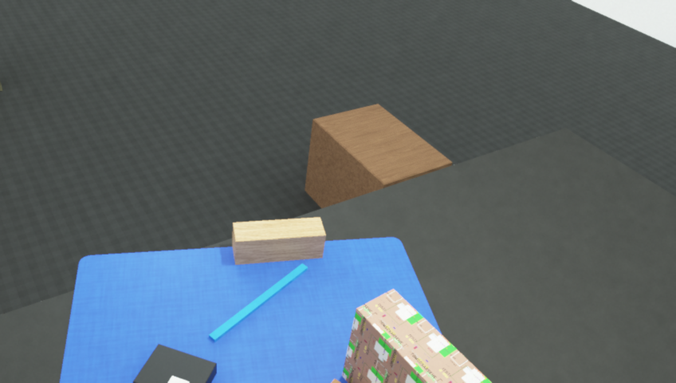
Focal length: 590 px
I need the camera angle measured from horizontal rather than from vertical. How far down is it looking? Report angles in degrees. Approx. 37 deg.
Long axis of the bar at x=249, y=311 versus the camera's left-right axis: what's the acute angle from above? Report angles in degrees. Approx. 52 deg.
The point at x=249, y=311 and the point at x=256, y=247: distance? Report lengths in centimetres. Approx. 11.9 cm.
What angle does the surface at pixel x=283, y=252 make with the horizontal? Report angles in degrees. Approx. 90 deg.
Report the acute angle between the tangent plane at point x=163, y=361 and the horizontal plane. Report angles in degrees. Approx. 0 deg.
